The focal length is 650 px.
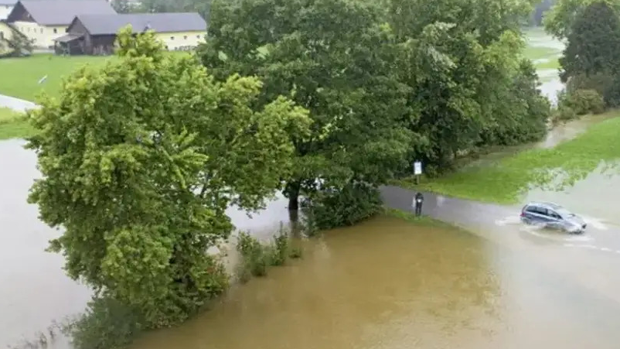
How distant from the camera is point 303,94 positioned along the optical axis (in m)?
24.6

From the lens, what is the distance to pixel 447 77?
29611 mm

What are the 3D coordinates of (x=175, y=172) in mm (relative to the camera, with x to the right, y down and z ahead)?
(-3444, -45, 17162)

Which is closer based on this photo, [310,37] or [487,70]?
[310,37]

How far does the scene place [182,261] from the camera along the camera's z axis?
18828mm

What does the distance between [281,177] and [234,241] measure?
194 inches

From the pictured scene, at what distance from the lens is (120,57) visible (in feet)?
58.7

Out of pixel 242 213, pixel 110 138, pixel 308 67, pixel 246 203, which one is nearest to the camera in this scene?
pixel 110 138

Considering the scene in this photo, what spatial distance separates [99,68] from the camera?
16.8 meters

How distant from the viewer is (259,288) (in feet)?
69.8

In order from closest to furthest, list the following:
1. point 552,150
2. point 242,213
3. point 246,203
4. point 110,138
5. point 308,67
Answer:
point 110,138 → point 246,203 → point 308,67 → point 242,213 → point 552,150

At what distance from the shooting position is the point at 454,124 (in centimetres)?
3092

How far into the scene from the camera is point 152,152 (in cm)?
1710

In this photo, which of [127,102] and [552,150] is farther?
[552,150]

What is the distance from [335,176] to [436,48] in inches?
363

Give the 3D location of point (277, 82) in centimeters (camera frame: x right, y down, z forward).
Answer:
(-119, -335, 2390)

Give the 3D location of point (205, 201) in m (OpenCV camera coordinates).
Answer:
(-3.06, 0.79, 19.47)

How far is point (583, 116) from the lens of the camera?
153 feet

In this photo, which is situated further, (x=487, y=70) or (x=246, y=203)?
(x=487, y=70)

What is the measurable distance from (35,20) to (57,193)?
238 feet

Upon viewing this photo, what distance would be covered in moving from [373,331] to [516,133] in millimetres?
23726

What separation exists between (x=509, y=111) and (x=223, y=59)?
15.6 metres

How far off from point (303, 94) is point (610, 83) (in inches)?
1342
